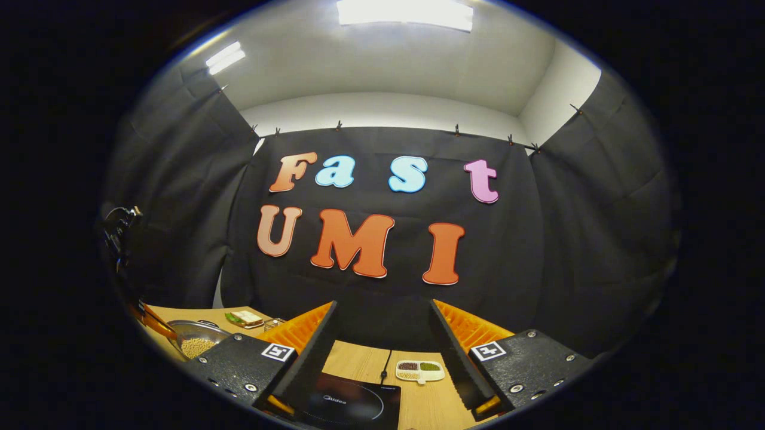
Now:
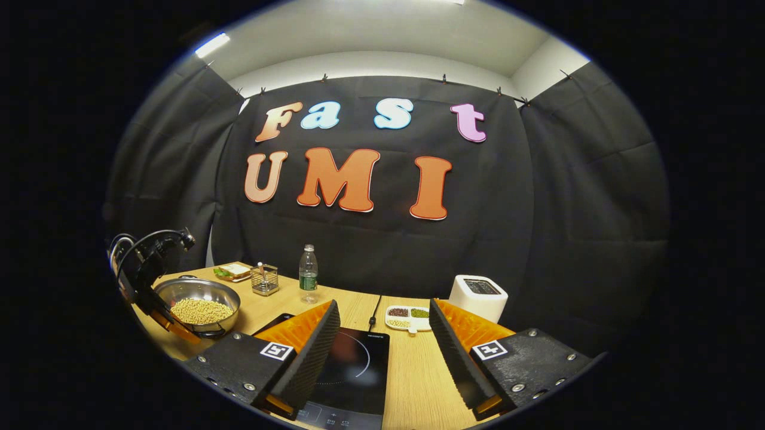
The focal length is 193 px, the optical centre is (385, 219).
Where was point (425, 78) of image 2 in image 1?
[438, 130]
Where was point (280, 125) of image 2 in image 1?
[294, 177]
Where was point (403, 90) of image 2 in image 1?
[417, 146]
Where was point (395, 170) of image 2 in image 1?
[409, 236]
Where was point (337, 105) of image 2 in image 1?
[352, 161]
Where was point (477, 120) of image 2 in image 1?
[489, 178]
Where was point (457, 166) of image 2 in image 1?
[470, 231]
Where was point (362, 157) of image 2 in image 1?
[377, 224]
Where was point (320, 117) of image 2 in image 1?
[334, 173]
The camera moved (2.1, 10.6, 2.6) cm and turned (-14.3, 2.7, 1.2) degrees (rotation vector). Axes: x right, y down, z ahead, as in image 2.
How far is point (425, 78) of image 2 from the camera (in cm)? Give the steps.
In image 1: (438, 130)
Lens distortion: too large to triangulate
Depth ≈ 80.5 cm
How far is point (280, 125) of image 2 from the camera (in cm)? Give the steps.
In image 1: (294, 177)
Lens distortion: too large to triangulate
Depth ≈ 82.9 cm
